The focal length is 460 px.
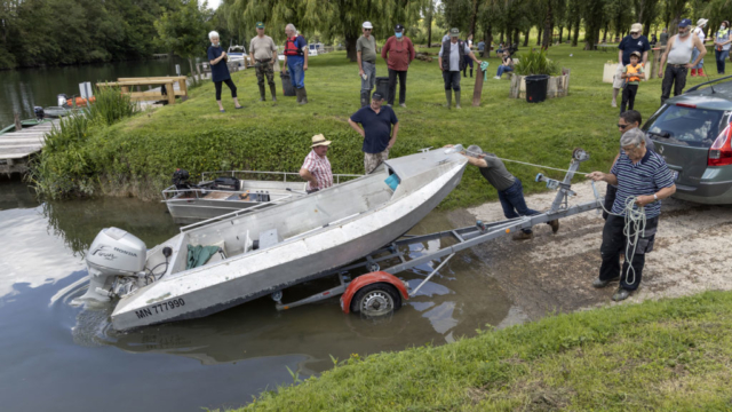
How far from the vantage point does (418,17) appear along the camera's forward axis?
27.5 metres

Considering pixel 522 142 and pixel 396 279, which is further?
pixel 522 142

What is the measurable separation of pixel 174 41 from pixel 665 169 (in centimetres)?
2618

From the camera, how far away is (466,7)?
3366cm

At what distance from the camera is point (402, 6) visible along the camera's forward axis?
84.7 ft

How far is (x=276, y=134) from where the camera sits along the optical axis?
35.9 ft

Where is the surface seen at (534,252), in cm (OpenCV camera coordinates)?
(256, 70, 705)

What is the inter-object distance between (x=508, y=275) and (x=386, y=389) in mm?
3370

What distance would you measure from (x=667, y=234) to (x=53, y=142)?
13.7 m

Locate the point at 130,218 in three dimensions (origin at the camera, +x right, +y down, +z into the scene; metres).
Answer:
(-5.16, 0.26, 10.19)

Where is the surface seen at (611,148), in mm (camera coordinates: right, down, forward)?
(5326, -1254, 10070)

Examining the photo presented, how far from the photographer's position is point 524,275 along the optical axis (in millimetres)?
6477

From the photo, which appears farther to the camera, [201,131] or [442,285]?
[201,131]

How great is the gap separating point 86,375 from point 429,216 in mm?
6061

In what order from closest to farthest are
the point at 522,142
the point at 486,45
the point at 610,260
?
the point at 610,260 → the point at 522,142 → the point at 486,45

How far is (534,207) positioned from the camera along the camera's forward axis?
28.1 ft

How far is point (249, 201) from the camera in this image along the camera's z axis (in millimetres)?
8930

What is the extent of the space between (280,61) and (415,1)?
12.0 metres

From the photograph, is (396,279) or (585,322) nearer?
(585,322)

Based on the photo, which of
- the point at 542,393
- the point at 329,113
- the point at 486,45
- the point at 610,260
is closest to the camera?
the point at 542,393

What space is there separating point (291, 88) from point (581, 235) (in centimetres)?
1031

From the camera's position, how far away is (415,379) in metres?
3.90

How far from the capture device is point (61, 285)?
727 cm
